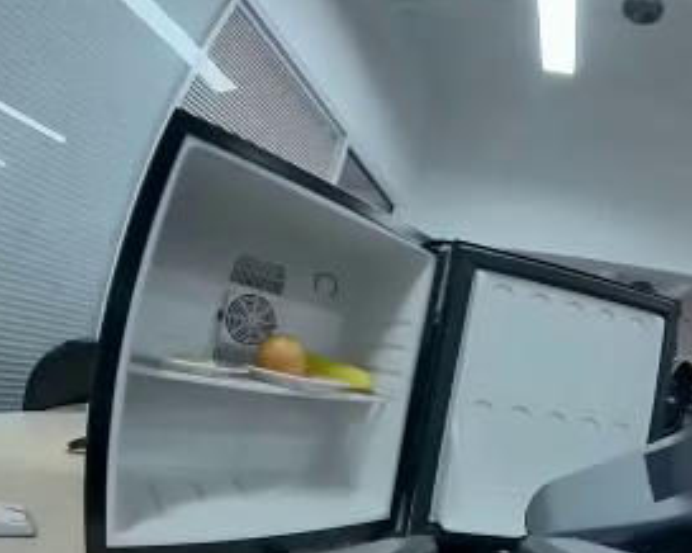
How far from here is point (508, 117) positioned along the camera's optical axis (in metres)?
2.974

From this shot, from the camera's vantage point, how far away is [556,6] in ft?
5.024

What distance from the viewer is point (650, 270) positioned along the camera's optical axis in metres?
2.146

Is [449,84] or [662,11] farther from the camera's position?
[449,84]

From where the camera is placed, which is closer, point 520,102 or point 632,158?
point 632,158

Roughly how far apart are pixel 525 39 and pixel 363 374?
113.47 inches

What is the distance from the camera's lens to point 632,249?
2.228 meters

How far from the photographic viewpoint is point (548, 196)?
8.680 feet

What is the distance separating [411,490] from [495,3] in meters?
2.910

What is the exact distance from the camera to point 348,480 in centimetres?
58.2

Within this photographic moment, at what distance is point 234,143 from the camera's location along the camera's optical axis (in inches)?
16.97

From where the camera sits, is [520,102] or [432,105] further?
[432,105]

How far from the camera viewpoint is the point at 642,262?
2.165 metres

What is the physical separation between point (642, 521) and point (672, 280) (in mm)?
3024

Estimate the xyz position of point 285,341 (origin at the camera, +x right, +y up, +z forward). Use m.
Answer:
(-0.084, -0.086, 0.532)

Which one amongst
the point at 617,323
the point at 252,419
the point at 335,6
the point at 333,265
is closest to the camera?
the point at 617,323

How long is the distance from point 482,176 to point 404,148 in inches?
26.40

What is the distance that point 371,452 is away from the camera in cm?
56.0

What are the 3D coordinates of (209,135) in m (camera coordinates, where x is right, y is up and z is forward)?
(-0.147, 0.148, 0.416)

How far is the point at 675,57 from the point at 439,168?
2020 mm

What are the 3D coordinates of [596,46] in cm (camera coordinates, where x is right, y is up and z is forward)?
(162.6, 174.0, 219.1)

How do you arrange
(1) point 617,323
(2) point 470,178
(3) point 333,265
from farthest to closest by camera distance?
(2) point 470,178
(3) point 333,265
(1) point 617,323

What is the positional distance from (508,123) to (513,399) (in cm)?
307.8
